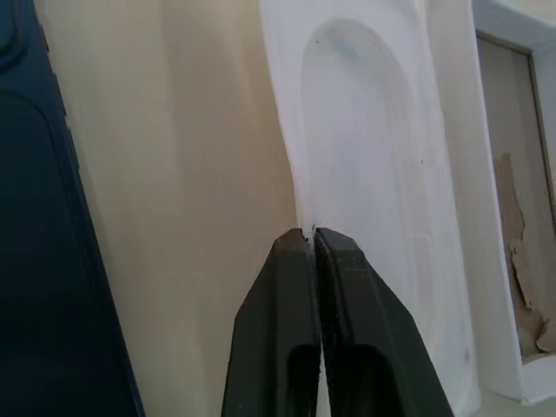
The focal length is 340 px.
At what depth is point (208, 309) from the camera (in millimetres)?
107

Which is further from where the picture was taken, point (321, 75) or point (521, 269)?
point (521, 269)

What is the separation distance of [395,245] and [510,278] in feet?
0.27

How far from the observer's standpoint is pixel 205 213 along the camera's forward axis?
0.364ft

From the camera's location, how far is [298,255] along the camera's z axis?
76 millimetres

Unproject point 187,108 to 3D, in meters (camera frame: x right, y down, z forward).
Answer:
(-0.030, -0.034, 0.114)

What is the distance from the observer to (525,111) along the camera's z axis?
0.21 metres

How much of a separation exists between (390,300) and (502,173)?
154 millimetres

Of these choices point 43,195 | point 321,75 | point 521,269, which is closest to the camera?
point 43,195

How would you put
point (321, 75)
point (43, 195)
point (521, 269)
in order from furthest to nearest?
point (521, 269), point (321, 75), point (43, 195)

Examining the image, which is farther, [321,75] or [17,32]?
[321,75]

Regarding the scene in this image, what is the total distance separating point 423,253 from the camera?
142 mm

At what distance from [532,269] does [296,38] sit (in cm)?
17.2

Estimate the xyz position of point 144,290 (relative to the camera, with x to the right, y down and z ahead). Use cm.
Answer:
(-3.9, 2.4, 9.9)

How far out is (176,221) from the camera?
10.7 cm

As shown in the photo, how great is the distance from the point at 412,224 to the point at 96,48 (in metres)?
0.13

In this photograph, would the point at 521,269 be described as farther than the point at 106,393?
Yes

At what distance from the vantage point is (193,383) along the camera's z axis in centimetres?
10.1

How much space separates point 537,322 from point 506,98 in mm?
127

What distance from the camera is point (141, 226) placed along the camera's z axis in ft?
0.33

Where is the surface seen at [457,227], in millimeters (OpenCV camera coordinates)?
(80, 8, 152)

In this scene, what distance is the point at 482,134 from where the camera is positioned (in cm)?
14.3
